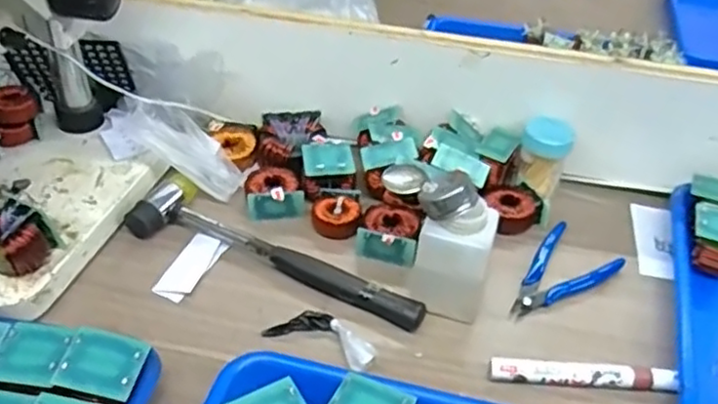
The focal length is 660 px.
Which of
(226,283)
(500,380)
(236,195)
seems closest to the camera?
(500,380)

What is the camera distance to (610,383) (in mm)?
479

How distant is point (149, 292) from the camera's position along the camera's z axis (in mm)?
536

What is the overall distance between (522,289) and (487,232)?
80 millimetres

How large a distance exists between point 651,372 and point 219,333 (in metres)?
0.32

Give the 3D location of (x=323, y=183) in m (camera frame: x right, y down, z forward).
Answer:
(-0.033, -0.017, 0.623)

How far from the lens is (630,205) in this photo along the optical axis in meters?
0.65

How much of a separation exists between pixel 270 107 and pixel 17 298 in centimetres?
31.1

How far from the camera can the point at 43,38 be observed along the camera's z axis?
57.9cm

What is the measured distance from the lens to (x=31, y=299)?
0.49 metres

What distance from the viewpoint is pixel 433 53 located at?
2.088ft

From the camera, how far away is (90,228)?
0.55 m

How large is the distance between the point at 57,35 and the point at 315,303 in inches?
12.45

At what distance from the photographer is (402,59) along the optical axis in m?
0.65

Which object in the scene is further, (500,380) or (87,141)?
(87,141)

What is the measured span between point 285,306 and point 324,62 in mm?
261

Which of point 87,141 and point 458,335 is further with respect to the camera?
point 87,141

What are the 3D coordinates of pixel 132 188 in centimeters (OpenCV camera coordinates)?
(-20.5, -1.2, 59.9)

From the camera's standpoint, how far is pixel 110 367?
419 millimetres

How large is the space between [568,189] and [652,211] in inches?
3.18

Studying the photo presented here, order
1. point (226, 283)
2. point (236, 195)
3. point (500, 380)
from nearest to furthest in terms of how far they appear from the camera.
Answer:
point (500, 380) < point (226, 283) < point (236, 195)

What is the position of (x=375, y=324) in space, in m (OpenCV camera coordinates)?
(0.013, 0.097, 0.524)

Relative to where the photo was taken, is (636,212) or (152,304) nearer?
(152,304)
